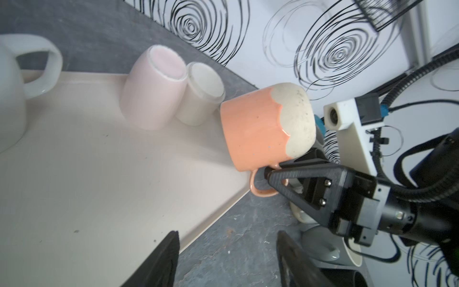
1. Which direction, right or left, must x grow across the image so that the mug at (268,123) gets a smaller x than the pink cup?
left
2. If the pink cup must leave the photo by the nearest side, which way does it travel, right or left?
left
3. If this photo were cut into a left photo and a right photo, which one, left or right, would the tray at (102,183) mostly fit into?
left
